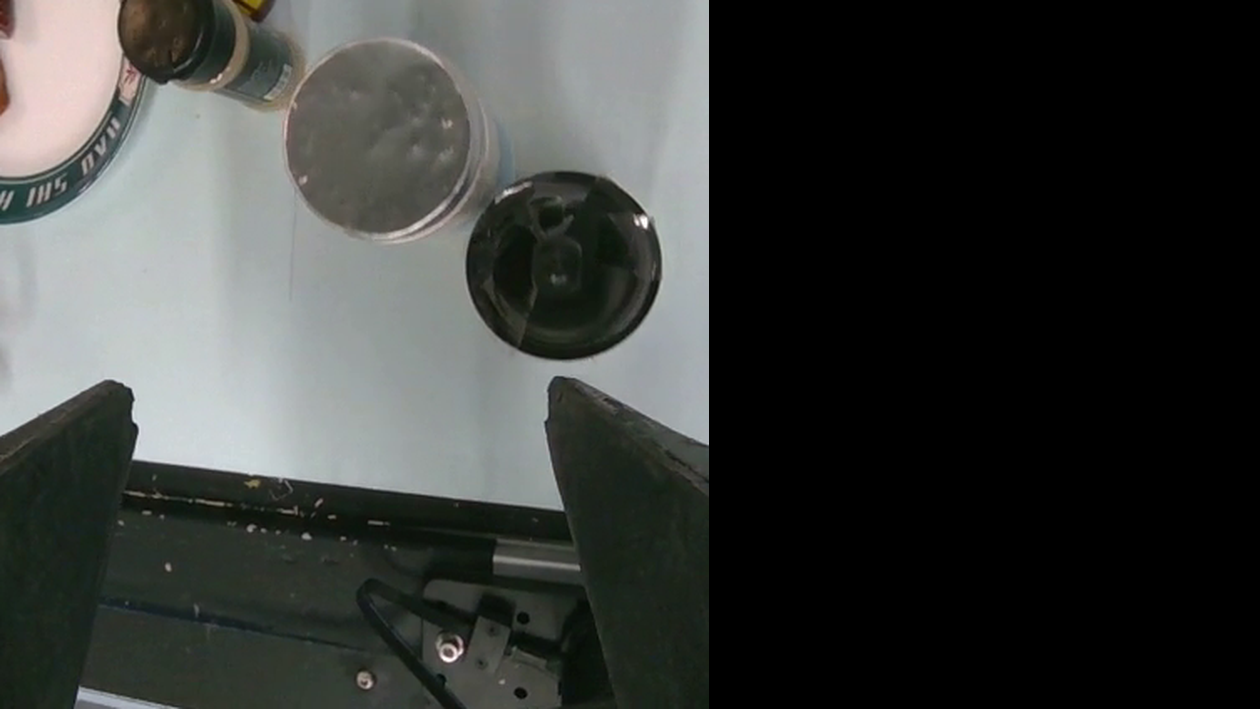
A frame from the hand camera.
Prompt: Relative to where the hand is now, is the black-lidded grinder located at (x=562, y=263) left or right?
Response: Right.

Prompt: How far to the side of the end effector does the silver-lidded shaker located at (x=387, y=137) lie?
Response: It comes to 13 millimeters right.

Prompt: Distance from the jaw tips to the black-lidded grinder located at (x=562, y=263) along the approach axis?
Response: 73 millimeters or so.

